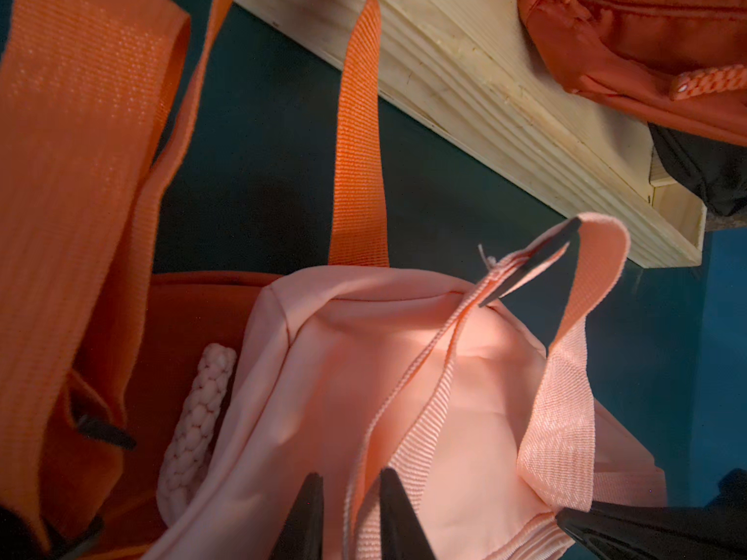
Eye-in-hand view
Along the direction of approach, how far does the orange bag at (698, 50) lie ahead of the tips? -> around 19.6 centimeters
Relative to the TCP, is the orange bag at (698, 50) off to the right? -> yep
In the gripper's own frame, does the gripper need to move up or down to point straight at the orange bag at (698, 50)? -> up
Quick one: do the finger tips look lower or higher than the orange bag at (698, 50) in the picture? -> lower
